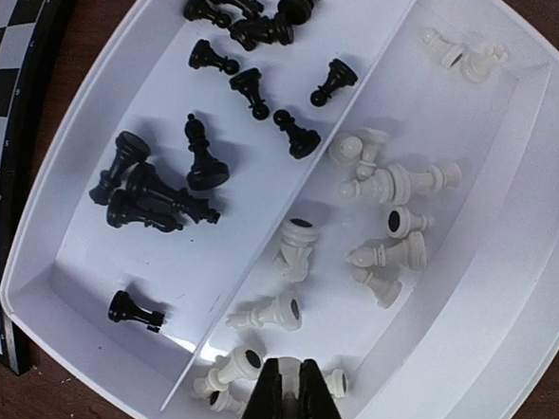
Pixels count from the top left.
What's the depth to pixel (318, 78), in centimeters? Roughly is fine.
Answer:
15 cm
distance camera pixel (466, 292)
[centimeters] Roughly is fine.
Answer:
15 cm
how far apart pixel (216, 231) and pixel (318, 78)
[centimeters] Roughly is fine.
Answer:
9 cm
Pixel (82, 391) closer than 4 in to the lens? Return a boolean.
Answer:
false
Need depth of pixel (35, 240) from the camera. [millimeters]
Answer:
132 mm
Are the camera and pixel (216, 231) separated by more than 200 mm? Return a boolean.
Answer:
false
